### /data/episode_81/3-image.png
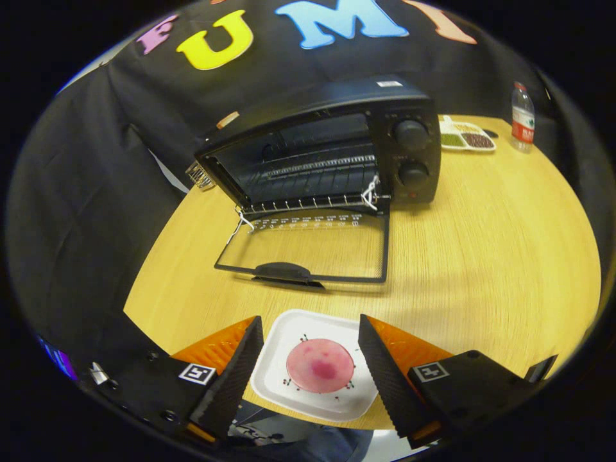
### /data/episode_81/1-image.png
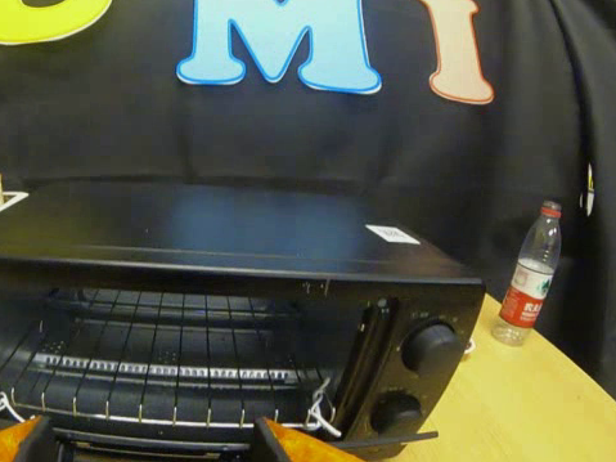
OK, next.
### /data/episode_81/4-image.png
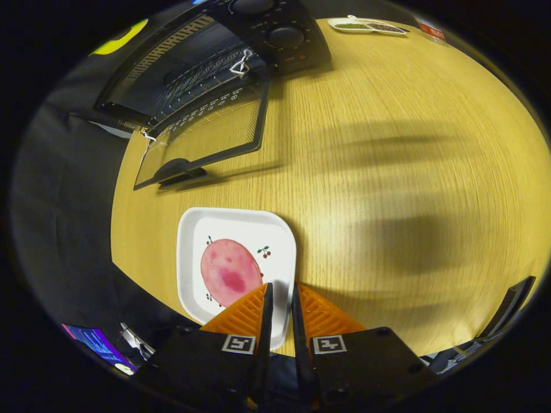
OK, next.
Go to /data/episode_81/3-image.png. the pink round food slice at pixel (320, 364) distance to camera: 182 millimeters
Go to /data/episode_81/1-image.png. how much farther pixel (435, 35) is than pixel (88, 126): 155 millimeters
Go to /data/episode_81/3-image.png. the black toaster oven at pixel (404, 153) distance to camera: 206 millimeters
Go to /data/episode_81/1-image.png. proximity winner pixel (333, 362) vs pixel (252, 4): pixel (333, 362)
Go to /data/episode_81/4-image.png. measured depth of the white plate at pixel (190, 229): 203 millimeters
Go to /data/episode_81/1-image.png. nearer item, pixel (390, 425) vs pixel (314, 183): pixel (390, 425)
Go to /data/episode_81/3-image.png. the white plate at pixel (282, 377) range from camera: 196 millimeters
